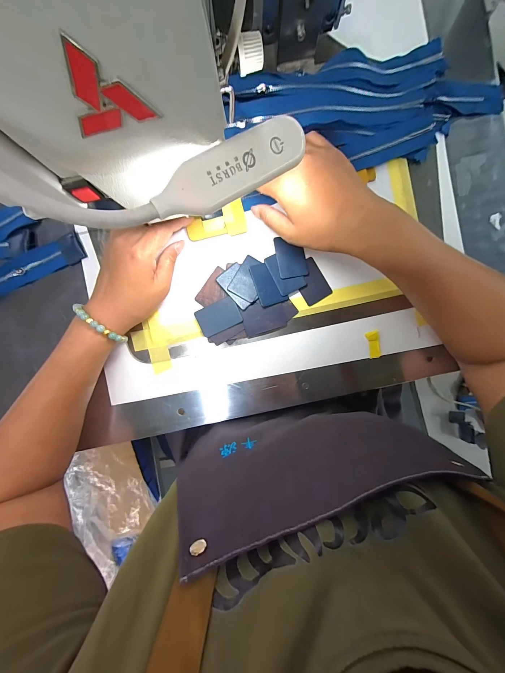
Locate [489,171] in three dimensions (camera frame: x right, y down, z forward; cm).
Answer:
(29.2, -20.4, 30.8)

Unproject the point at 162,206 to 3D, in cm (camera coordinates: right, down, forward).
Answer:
(-4.8, -7.0, 13.5)

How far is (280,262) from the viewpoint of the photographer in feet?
1.000

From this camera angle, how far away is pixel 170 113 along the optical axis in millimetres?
117

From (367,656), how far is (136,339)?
315 millimetres

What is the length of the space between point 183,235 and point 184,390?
7.51 inches

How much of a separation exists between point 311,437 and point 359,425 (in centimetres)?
5.1

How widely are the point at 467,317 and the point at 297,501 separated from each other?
23.7 cm

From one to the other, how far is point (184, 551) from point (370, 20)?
1.894 feet

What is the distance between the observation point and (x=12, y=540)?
0.199 metres

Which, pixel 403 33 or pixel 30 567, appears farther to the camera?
pixel 403 33

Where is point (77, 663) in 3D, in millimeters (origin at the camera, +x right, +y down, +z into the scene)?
(-99, 185, 141)

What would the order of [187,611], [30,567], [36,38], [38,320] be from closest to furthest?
[36,38]
[187,611]
[30,567]
[38,320]

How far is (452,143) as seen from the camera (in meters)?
0.308

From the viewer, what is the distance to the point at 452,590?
140mm

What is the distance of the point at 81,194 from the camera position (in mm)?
168

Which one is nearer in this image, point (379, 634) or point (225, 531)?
point (379, 634)

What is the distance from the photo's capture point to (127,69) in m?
0.099

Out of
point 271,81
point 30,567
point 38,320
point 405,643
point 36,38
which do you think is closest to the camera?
point 36,38

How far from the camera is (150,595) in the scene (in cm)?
16.7

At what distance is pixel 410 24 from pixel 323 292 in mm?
341

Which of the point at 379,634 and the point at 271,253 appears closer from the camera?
the point at 379,634

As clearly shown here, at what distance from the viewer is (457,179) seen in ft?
1.017
